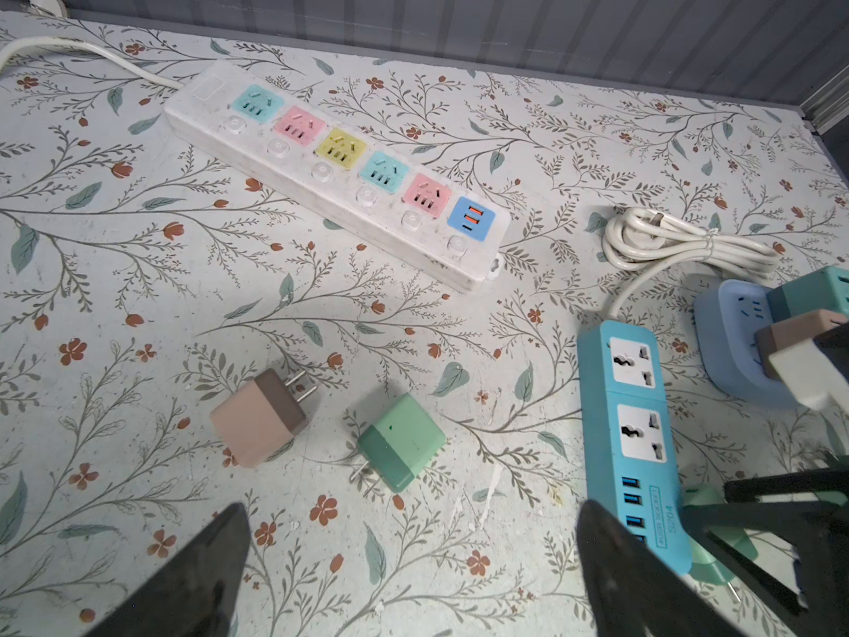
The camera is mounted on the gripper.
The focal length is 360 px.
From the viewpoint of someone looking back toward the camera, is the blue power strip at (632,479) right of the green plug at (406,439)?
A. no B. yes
A
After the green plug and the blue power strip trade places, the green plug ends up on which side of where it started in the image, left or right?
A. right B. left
A
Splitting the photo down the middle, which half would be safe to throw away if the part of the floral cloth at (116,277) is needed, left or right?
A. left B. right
B
